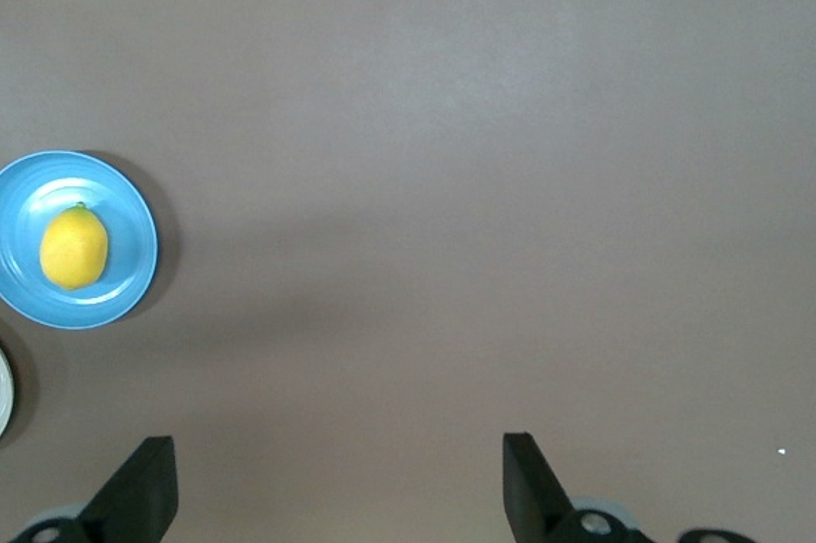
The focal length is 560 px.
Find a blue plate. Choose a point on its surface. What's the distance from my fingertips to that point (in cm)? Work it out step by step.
Where the fingertips would meet: pixel (341, 442), depth: about 16.4 cm
Blue plate: pixel (121, 298), depth: about 61.6 cm
Ahead = object depth - fingertip depth = 61.6 - 16.4 = 45.2 cm
Right of the fingertips: about -27.5 cm
Down from the fingertips: about 0.6 cm
Distance = sqrt(ahead^2 + right^2 + down^2) = sqrt(45.2^2 + (-27.5)^2 + 0.6^2) = 52.9 cm
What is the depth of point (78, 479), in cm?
67.1
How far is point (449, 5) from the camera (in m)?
0.579
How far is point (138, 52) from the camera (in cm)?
58.7
